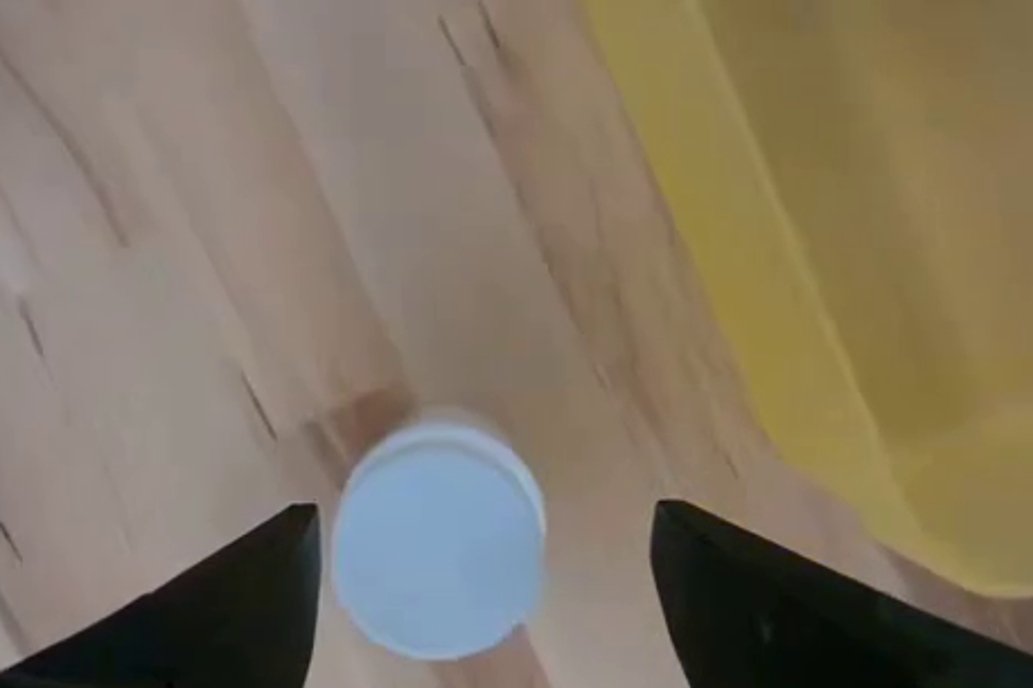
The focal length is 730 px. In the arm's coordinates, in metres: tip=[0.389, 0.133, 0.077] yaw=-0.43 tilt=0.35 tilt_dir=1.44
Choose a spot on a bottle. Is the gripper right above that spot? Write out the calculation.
Bottle: pixel (438, 537)
Spot straight below the gripper: (496, 525)
Gap right in the image ≈ -0.010 m
Gap up in the image ≈ -0.003 m
Image right, in the arm's axes = (cos(yaw), sin(yaw)) = (cos(-0.43), sin(-0.43)) = (0.909, -0.417)
Image up, in the arm's axes = (-sin(yaw), cos(yaw)) = (0.417, 0.909)
Move = gap right × image right + gap up × image up = -0.010 × (0.909, -0.417) + (-0.003) × (0.417, 0.909) = (-0.010, 0.001) m
Target = tip + move = (0.389, 0.133) + (-0.010, 0.001) = (0.379, 0.134) m
Distance to move = √((-0.010)² + 0.001²) = 0.010 m
Lined up (within 0.02 m)? 0.010 < 0.02, so yes
